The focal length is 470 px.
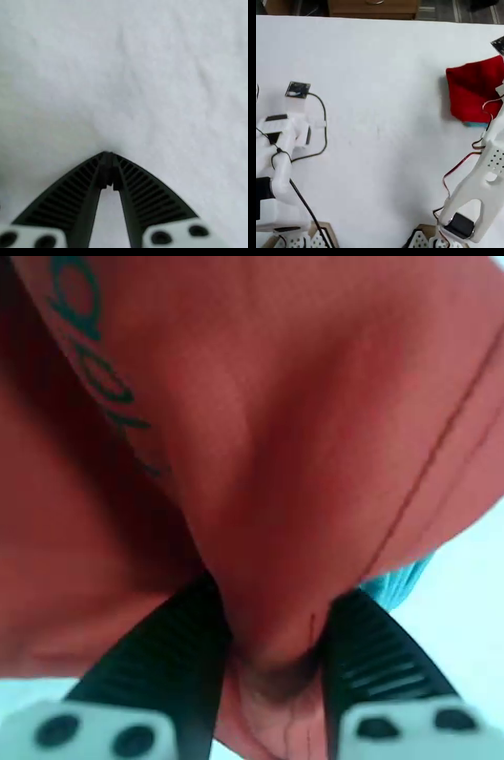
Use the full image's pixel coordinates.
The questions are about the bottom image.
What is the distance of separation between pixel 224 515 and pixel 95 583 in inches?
2.23

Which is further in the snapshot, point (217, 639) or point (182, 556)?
point (182, 556)

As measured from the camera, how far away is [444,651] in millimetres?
202

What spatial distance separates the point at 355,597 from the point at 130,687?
0.175 feet

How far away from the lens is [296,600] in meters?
0.10

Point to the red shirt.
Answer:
(296, 445)

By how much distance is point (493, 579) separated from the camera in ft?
0.65

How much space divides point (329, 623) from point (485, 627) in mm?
134

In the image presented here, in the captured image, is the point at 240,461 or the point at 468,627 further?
the point at 468,627

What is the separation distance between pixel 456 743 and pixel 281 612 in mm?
43

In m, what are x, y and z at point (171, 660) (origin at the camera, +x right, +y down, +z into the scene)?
(-0.016, 0.030, 0.095)

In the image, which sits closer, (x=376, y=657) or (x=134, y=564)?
(x=376, y=657)

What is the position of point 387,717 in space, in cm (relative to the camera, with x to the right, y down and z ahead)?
(2.2, 3.3, 7.4)

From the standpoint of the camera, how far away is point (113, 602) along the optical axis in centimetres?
14.2

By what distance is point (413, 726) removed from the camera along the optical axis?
7.2cm

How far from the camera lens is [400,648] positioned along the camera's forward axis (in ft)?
0.31

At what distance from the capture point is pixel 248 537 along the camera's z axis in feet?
0.34

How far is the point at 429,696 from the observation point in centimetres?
8.0
